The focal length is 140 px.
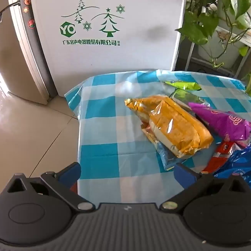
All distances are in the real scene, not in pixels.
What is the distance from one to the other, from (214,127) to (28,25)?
0.705m

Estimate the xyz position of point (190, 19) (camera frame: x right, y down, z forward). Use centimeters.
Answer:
(17.3, -29.0, 28.1)

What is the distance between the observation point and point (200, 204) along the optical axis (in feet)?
0.179

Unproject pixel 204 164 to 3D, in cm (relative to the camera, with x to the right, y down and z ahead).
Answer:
(12.3, 5.9, 19.3)

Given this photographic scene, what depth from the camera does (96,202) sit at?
0.541ft

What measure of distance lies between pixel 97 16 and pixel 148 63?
208 mm

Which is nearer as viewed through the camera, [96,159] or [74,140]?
[96,159]

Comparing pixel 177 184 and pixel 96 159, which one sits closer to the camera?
pixel 177 184

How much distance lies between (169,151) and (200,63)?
57.7cm

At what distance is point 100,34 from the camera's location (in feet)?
1.169

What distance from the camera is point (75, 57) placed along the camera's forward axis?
0.457 meters

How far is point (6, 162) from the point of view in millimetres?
496

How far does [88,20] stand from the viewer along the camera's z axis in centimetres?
32.8

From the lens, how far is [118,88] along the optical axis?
1.035 ft

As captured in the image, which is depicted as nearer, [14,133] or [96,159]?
[96,159]

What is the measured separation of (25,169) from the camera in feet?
1.578

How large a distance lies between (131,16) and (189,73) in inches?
9.10
